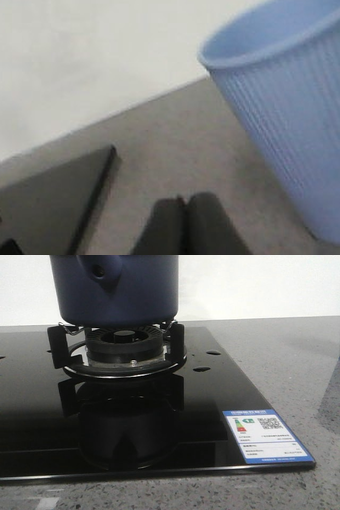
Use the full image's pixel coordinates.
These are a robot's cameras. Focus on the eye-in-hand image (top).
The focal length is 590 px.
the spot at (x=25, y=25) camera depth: 61 cm
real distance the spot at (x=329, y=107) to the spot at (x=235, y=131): 21 cm
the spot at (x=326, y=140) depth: 26 cm
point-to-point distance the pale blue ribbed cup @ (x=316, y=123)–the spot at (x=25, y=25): 43 cm
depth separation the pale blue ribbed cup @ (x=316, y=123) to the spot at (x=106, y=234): 16 cm
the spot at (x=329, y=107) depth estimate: 25 cm
